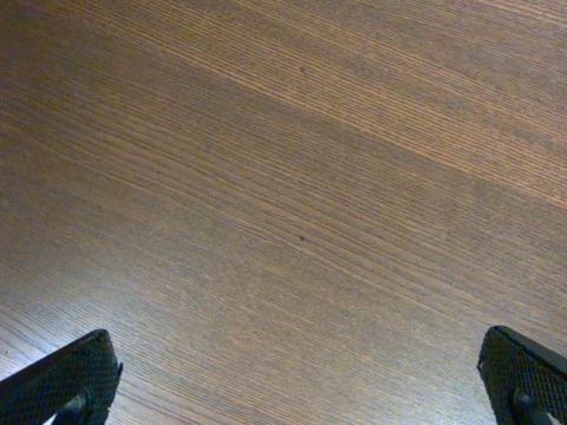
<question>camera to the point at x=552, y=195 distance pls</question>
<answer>The point at x=552, y=195 sits about 26.8cm away.</answer>
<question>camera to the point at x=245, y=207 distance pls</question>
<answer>The point at x=245, y=207 sits about 30.2cm away.</answer>
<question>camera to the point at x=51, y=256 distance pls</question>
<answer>The point at x=51, y=256 sits about 32.7cm away.</answer>
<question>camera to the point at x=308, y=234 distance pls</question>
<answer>The point at x=308, y=234 sits about 29.4cm away.</answer>
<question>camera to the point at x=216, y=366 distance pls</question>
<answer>The point at x=216, y=366 sits about 30.6cm away.</answer>
